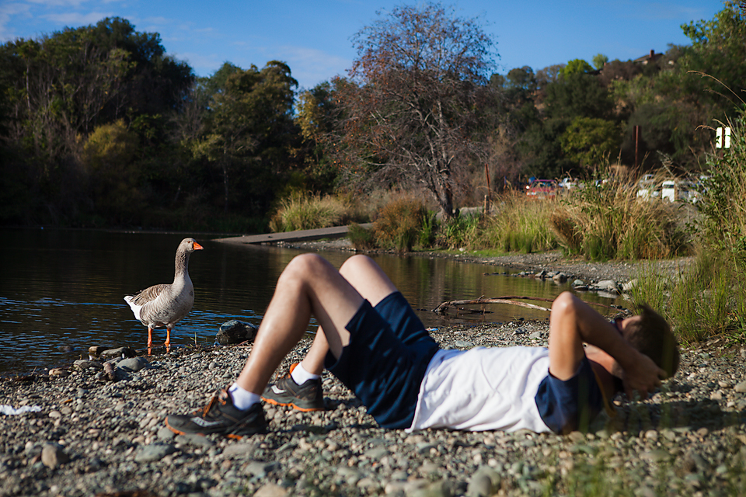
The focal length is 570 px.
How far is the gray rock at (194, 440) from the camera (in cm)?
248.8
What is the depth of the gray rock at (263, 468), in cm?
221.3
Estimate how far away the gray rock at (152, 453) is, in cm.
235.9
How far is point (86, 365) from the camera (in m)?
4.40
